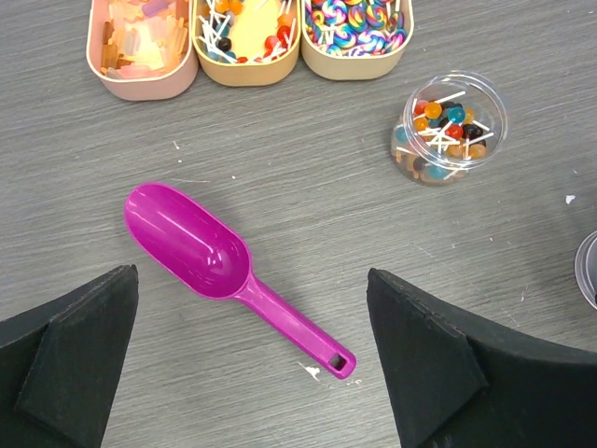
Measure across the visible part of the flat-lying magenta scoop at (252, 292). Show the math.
Actual size ≈ 23.2 cm
Endpoints: (129, 193), (352, 372)
Apparent size = sqrt((352 - 129)^2 + (372 - 193)^2) = 286 px
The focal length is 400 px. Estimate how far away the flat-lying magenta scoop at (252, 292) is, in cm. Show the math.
Depth = focal length * actual size / apparent size = 400 * 23.2 / 286 = 32.4 cm
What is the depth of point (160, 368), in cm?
35.0
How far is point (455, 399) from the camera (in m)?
0.083
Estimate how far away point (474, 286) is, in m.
0.350
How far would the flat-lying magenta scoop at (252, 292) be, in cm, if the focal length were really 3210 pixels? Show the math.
Depth = focal length * actual size / apparent size = 3210 * 23.2 / 286 = 260.4 cm
